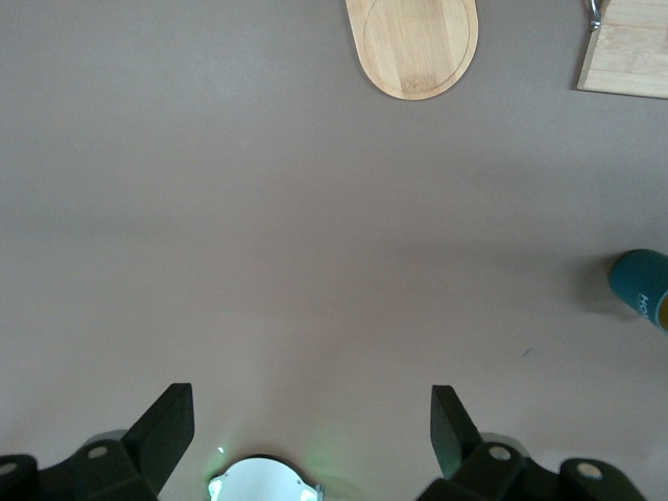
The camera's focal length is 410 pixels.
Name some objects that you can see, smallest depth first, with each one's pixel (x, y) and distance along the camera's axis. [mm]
1. rectangular wooden board: [627, 54], 448 mm
2. rounded wooden board: [409, 49], 463 mm
3. teal cup: [639, 278], 495 mm

